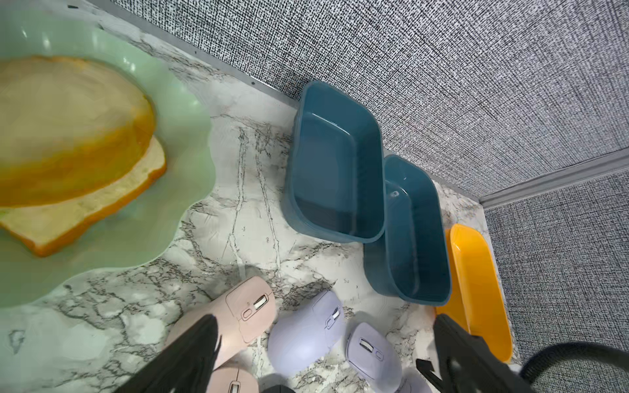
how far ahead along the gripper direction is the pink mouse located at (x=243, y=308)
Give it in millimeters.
93

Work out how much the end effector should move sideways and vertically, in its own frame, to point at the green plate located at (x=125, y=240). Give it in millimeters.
left: 175 and down: 31

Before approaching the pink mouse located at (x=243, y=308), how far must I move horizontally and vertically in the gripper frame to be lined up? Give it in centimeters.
left: 8.0 and down: 10.8

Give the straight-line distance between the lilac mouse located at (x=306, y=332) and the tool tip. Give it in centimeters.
18.6

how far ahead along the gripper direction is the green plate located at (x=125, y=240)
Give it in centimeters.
9.8

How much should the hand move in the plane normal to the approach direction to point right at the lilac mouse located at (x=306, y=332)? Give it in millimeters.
left: 16 and down: 156

